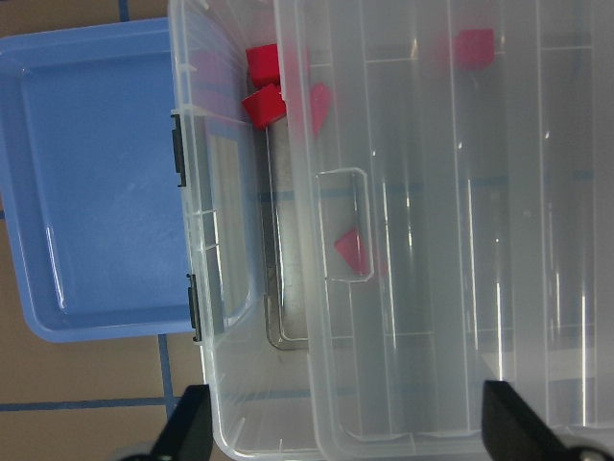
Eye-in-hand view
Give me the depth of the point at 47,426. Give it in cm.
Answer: The depth is 52.3 cm.
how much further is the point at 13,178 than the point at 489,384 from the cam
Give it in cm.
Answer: Roughly 31.8 cm farther from the camera.
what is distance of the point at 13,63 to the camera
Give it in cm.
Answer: Estimated at 45.1 cm.
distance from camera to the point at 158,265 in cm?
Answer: The depth is 49.1 cm.
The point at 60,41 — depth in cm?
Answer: About 44.1 cm from the camera.
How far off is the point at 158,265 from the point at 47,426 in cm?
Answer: ~24.2 cm
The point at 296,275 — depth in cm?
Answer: 48.6 cm from the camera.
